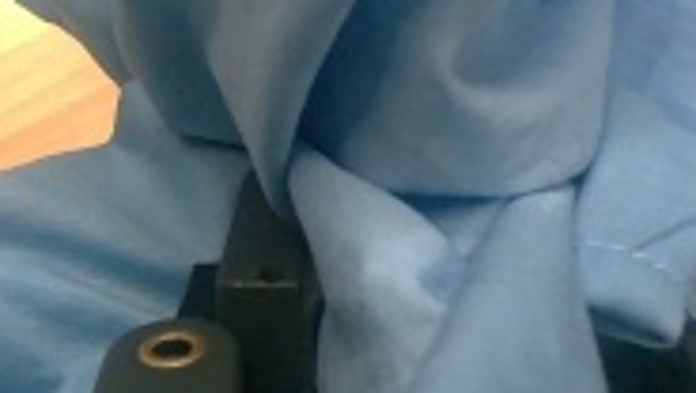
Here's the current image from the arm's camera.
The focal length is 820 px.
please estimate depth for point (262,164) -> Approx. 0.093 m.
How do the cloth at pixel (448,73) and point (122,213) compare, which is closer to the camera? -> The cloth at pixel (448,73).
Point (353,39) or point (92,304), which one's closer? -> Point (353,39).
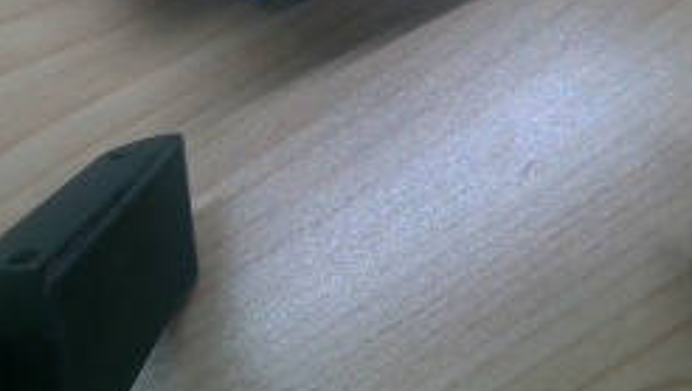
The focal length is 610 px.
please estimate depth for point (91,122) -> Approx. 0.118 m.
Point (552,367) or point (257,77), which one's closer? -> Point (552,367).
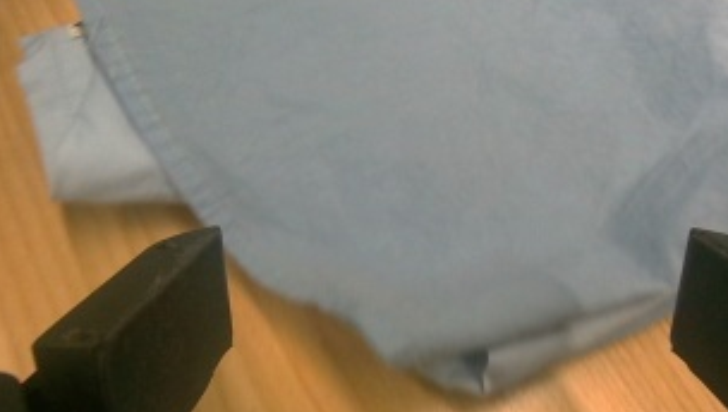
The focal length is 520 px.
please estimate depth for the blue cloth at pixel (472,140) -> Approx. 0.165 m.
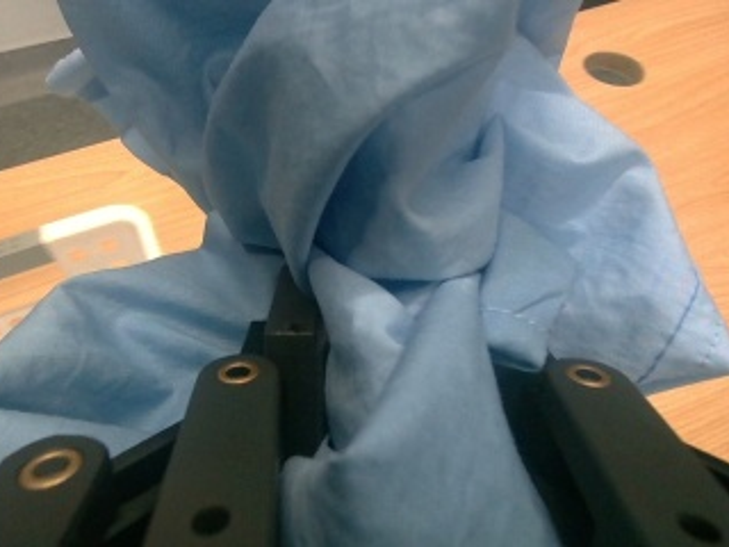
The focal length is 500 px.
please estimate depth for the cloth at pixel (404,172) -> Approx. 0.084 m.
